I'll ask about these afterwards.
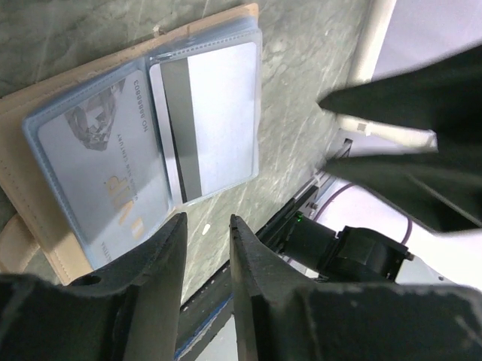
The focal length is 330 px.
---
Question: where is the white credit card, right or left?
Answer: Left

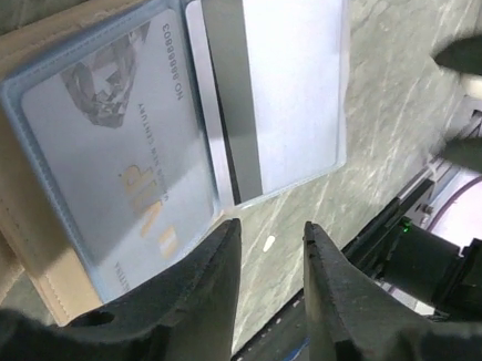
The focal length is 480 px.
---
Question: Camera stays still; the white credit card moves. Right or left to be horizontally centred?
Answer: Right

